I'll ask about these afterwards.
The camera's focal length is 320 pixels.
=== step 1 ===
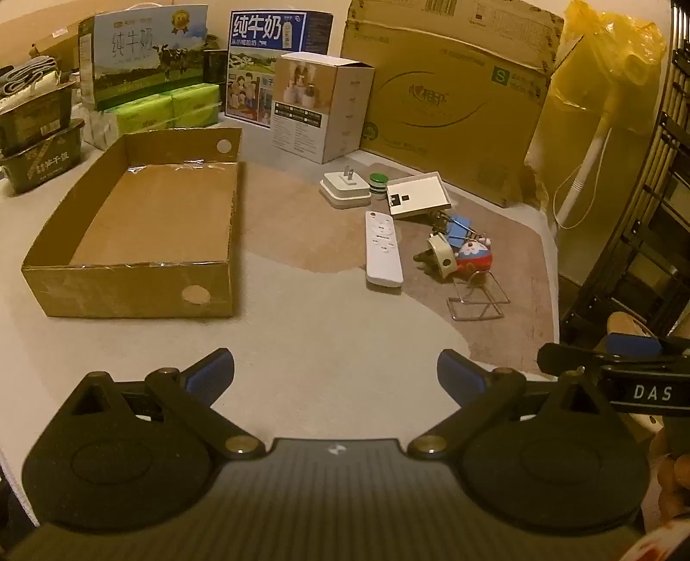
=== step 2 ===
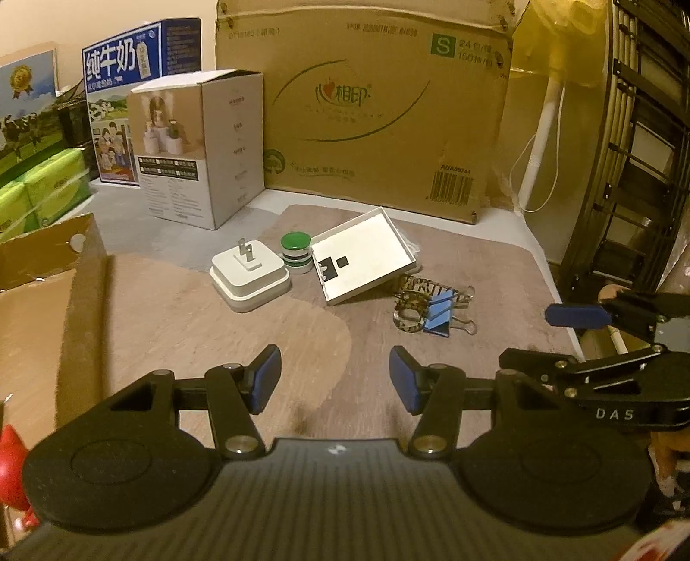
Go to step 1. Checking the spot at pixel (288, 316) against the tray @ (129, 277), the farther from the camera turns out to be the spot at pixel (288, 316).
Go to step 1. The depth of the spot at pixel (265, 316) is 28.7 cm.
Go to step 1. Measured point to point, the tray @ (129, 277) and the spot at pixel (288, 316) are 14.6 cm apart.
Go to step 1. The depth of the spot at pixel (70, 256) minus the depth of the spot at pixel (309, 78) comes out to -18.2 cm.
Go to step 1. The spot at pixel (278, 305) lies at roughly 29.9 cm from the camera.
